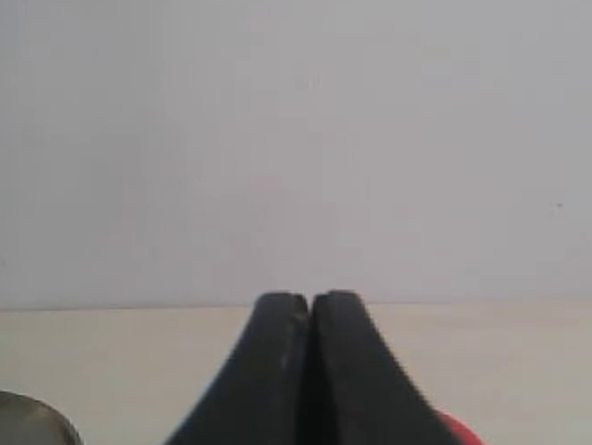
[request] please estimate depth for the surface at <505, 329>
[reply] ~66.8 centimetres
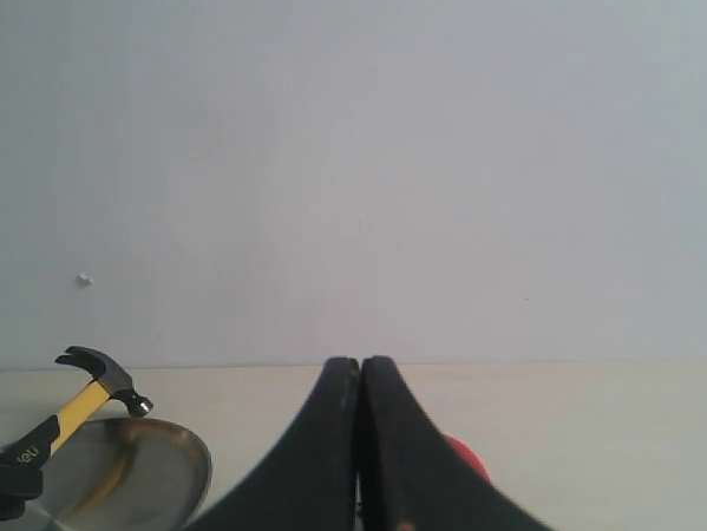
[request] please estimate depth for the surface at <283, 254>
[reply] ~68.0 centimetres
